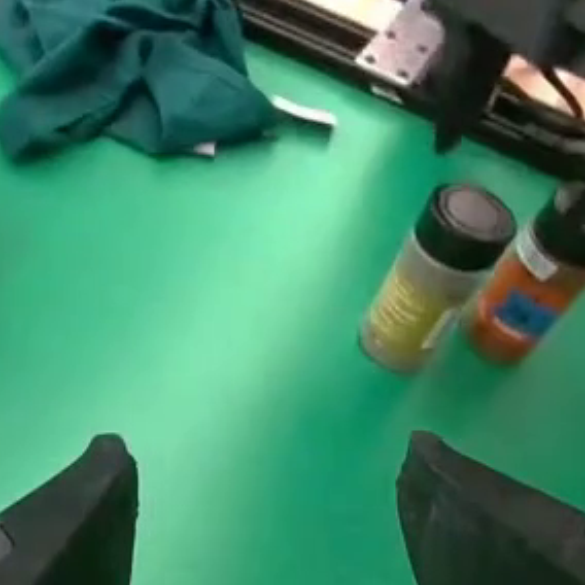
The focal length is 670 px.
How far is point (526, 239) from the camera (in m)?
0.359
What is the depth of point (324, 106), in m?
0.552
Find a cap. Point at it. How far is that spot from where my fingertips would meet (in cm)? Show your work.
Where the fingertips would meet: pixel (266, 471), depth ≈ 11.0 cm
Cap: pixel (466, 227), depth ≈ 31.2 cm
Ahead = object depth - fingertip depth = 31.2 - 11.0 = 20.2 cm
Right of the fingertips ≈ 11.3 cm
Down from the fingertips ≈ -7.9 cm
Straight-line distance = √(ahead² + right² + down²) = √(20.2² + 11.3² + (-7.9)²) = 24.5 cm
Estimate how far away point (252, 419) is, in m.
0.358
